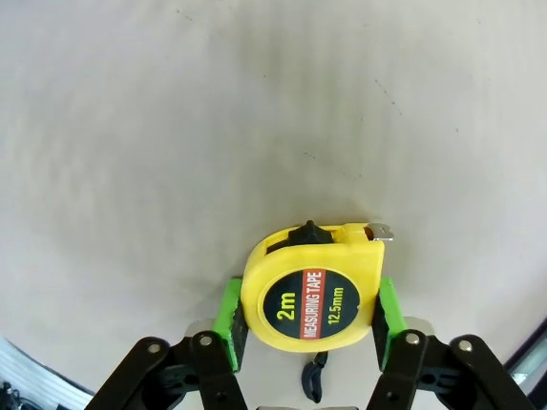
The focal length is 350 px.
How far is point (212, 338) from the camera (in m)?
0.097
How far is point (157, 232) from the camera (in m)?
0.141
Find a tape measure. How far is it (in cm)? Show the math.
Position in the image: (310, 281)
Opposite edges: (242, 285), (378, 289)
Size in pixels = √((378 - 242)² + (289 - 285)²) = 136 px
True size ≈ 5.0 cm
Distance = focal length · true size / size in pixels = 350 · 5.0 / 136 = 12.9 cm
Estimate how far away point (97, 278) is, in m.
0.149
